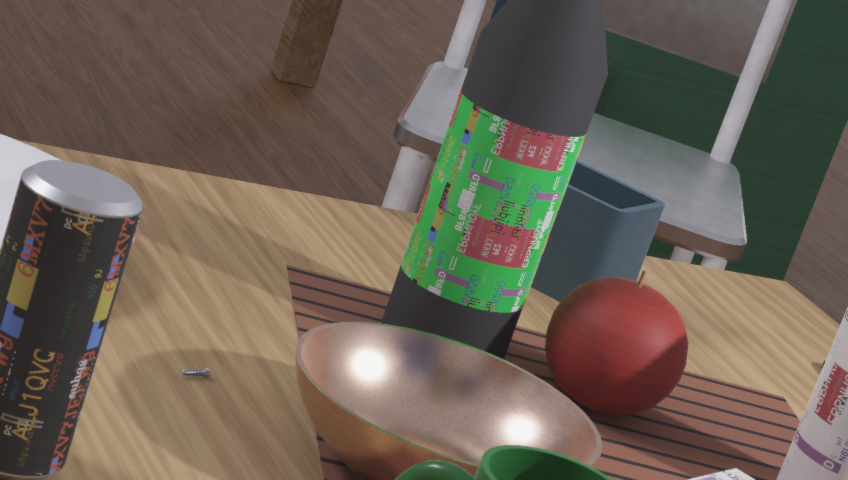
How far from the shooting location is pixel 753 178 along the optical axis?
13.382 ft

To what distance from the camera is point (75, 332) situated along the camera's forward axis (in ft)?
3.021

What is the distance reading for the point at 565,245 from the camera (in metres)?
1.426

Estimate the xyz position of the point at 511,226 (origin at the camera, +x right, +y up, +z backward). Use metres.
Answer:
(0.049, 0.008, -1.219)

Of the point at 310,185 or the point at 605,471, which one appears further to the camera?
the point at 310,185

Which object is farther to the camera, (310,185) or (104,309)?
(310,185)

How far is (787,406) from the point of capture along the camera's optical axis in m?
1.380

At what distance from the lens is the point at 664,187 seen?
8.728 ft

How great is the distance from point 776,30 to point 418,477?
2056 millimetres

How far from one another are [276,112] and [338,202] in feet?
8.948

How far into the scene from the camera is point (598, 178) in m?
1.482

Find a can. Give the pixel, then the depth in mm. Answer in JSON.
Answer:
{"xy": [56, 305], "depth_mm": 912}

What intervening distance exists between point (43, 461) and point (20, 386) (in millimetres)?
39

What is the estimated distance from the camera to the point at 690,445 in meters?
1.256

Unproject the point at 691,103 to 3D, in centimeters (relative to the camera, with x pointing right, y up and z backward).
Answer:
(49.0, 25.0, -395.8)

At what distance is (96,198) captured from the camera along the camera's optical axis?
90.7 cm

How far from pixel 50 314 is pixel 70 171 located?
6.3cm

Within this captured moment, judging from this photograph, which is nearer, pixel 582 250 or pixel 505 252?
pixel 505 252
